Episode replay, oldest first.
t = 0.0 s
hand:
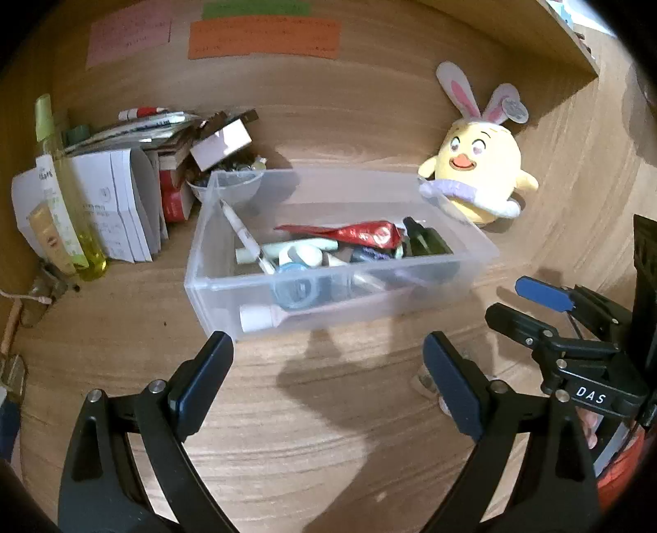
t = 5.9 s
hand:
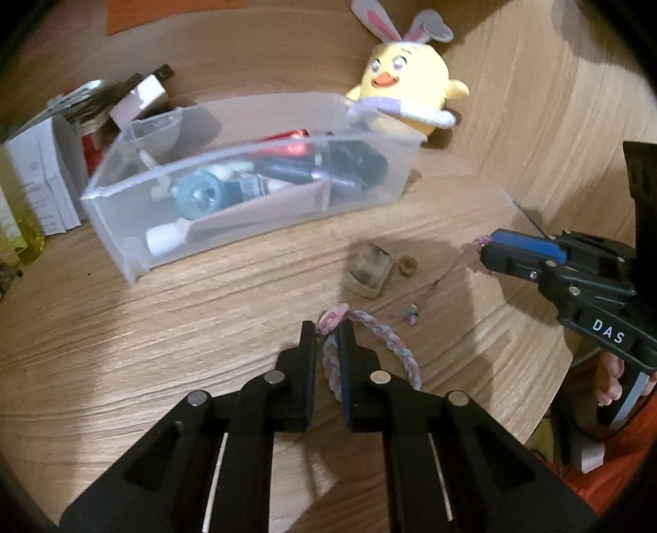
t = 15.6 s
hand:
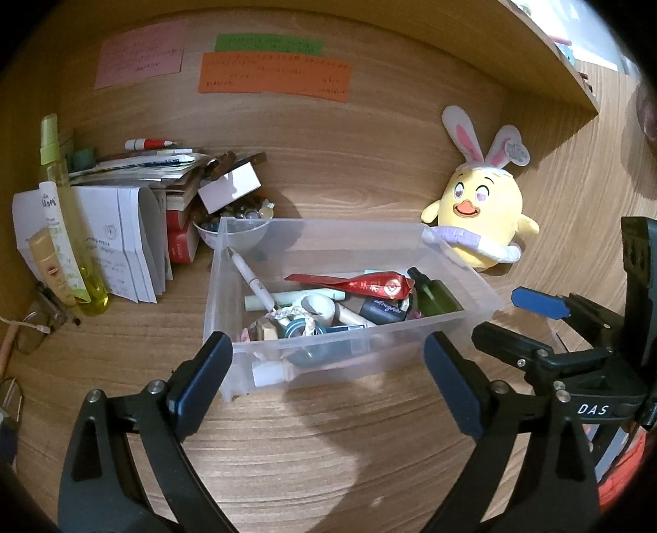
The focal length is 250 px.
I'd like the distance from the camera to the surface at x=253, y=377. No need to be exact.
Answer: 16 cm.
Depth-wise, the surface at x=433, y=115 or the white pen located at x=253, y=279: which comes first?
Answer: The white pen located at x=253, y=279.
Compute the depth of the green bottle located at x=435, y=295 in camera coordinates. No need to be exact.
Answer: 28 cm.
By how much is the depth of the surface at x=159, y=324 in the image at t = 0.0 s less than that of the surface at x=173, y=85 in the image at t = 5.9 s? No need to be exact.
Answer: 6 cm.
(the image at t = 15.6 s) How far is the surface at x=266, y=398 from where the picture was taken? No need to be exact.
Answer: 18 cm.
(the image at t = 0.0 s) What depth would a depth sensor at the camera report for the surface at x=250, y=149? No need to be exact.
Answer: 34 cm.
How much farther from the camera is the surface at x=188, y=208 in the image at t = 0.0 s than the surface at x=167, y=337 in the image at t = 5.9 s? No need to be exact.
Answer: 16 cm.
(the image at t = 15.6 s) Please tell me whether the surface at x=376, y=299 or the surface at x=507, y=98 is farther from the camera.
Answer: The surface at x=507, y=98.
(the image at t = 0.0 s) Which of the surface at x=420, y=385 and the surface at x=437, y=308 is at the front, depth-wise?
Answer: The surface at x=420, y=385.
